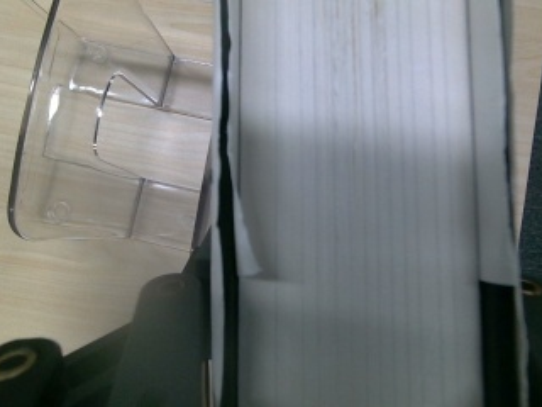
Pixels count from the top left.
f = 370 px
So is the surface at (331, 324) further from the camera than 31 millimeters, would you say? Answer in JSON.
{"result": true}
So is the surface at (148, 111) further from the camera than 440 millimeters, would you say? Answer in JSON.
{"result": false}
So is the surface at (348, 275) further from the camera than 30 millimeters, would you say? Answer in JSON.
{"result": true}
So is the surface at (441, 107) further from the camera than 100 millimeters, would you say? Answer in JSON.
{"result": false}
So is the surface at (405, 290) further from the camera than 40 millimeters, would you say? Answer in JSON.
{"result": true}
So is the surface at (480, 90) further from the camera than 90 millimeters, would you say? Answer in JSON.
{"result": false}
Please verify whether the lens is less than 50 millimeters from the surface at (412, 277). Answer in JSON.
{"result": false}
So how far is the surface at (441, 107) from the surface at (412, 277) in mm? Answer in JSON.
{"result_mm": 32}
